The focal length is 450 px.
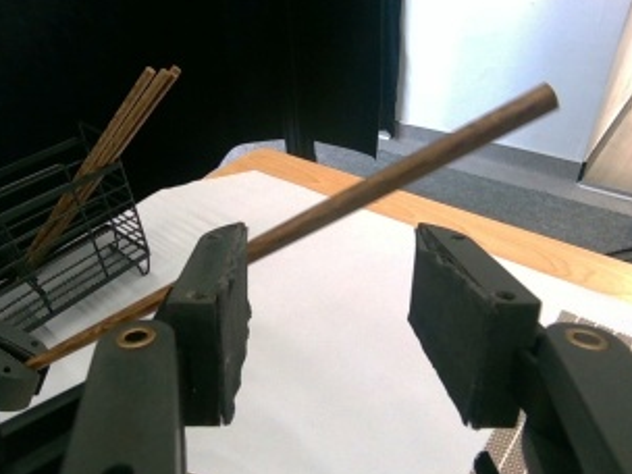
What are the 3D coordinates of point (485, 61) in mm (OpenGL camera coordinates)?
(609, 634, -1651)

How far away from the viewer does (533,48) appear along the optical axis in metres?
1.534

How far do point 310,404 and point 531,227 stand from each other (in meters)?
1.373

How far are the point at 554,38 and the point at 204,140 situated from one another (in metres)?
1.178

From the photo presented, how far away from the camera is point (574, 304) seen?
0.380 meters

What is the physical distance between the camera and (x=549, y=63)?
1.526 meters

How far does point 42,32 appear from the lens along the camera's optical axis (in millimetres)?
993

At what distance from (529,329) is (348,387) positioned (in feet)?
0.912

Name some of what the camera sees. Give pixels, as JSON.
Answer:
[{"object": "chopstick", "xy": [391, 169]}]

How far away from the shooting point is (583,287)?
0.396 metres

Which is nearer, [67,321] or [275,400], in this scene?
[275,400]

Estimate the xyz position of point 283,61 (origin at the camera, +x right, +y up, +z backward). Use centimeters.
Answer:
(-11.0, 59.2, -151.1)

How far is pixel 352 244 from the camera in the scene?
0.466 m

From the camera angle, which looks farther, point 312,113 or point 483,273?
point 312,113

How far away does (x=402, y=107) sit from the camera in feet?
6.495

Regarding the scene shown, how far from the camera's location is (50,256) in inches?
17.57

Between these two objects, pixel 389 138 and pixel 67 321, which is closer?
pixel 67 321

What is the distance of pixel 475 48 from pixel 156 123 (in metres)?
1.151
